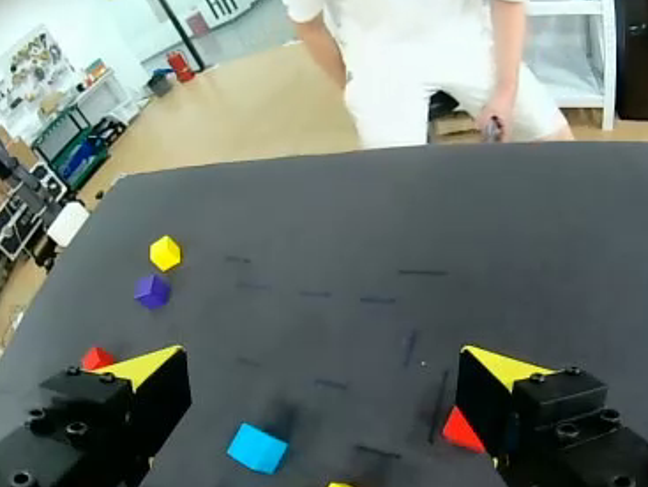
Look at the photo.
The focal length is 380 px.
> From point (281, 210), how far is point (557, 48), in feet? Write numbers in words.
Six feet.
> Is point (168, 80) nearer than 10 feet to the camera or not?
No.
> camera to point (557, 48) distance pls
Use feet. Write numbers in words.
Five feet.
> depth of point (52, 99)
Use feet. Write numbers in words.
Eleven feet.
